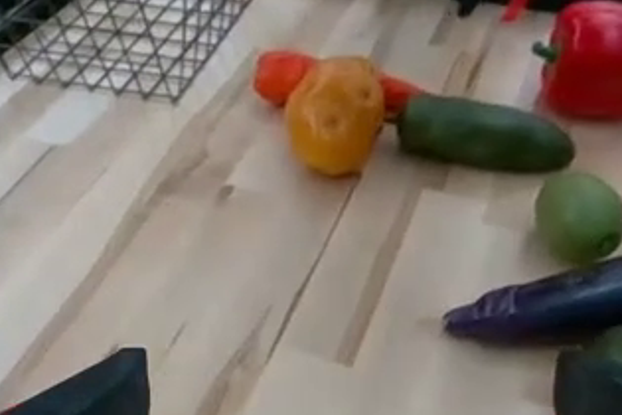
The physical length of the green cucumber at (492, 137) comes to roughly 12.2cm.
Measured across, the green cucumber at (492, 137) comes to 4.3cm.
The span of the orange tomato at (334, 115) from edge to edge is 6.8cm.
